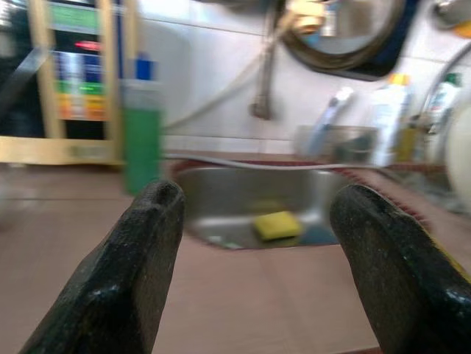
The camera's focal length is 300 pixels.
Figure out the length of the yellow sponge seen at (277, 225).
Options: 11 cm | 16 cm
11 cm

